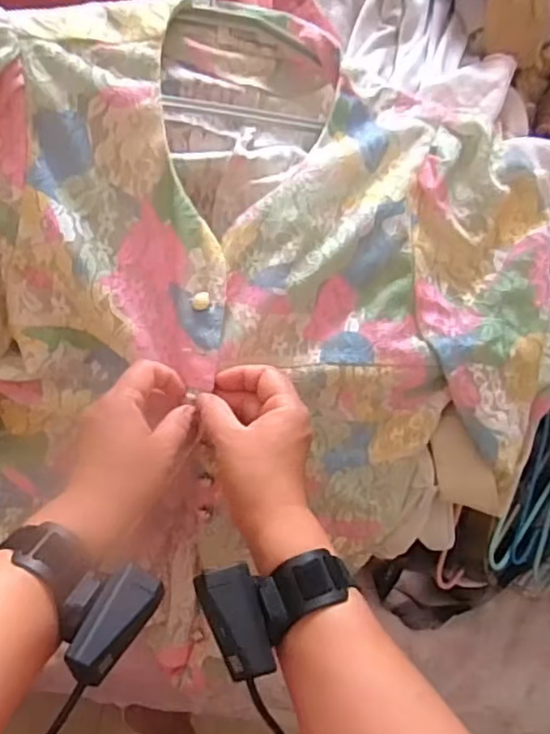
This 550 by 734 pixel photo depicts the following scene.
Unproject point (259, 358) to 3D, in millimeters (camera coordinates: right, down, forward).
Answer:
(-13, -5, 512)

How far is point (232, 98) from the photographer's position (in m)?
0.547

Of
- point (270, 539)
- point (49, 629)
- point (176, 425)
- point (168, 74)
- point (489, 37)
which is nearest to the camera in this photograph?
point (49, 629)

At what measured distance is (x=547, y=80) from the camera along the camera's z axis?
66.2cm

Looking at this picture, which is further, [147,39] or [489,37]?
[489,37]

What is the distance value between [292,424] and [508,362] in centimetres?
20.6

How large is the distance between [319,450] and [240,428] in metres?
0.111

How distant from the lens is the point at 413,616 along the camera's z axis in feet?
2.273

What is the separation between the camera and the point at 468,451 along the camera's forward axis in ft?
1.823

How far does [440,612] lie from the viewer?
2.211ft

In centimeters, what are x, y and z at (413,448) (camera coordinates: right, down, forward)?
(11.3, 6.9, 54.1)

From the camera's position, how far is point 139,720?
40.81 inches

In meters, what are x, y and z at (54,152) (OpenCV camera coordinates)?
(-0.162, -0.154, 0.484)

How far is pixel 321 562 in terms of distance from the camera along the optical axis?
0.397 meters

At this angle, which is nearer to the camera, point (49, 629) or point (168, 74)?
point (49, 629)

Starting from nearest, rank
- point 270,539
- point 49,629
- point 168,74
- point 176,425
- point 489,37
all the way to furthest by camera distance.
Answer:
point 49,629
point 270,539
point 176,425
point 168,74
point 489,37

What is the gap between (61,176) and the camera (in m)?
0.488

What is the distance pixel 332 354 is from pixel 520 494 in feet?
0.908

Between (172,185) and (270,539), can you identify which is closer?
(270,539)

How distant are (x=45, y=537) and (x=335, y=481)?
256 millimetres

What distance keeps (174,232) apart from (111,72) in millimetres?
120

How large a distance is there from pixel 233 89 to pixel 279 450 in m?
0.297

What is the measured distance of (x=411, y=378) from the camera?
53.3 cm
